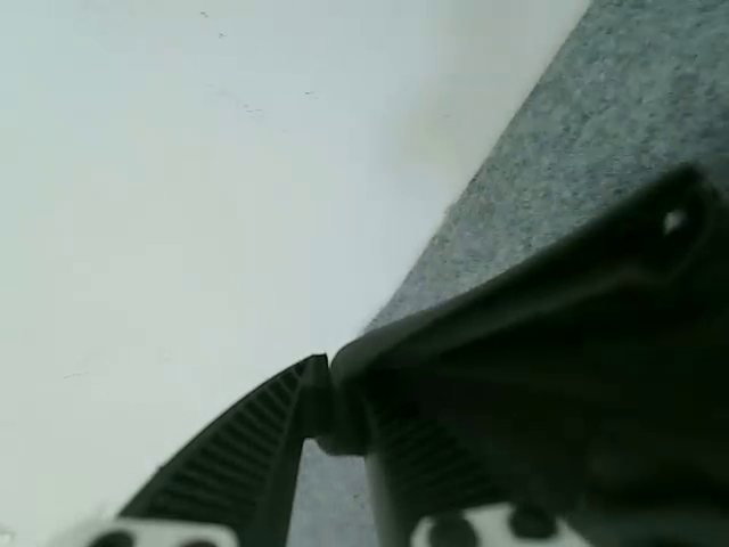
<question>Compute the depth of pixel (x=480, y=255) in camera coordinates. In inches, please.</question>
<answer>approximately 13.0 in</answer>
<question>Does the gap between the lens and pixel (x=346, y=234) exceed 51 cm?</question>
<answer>no</answer>
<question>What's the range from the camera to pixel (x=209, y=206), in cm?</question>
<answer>approximately 29.9 cm</answer>
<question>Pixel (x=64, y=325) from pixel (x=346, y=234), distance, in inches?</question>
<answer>approximately 7.1 in</answer>
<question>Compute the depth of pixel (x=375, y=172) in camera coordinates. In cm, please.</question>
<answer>approximately 32.7 cm</answer>
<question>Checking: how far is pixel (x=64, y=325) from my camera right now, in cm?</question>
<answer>approximately 30.7 cm</answer>
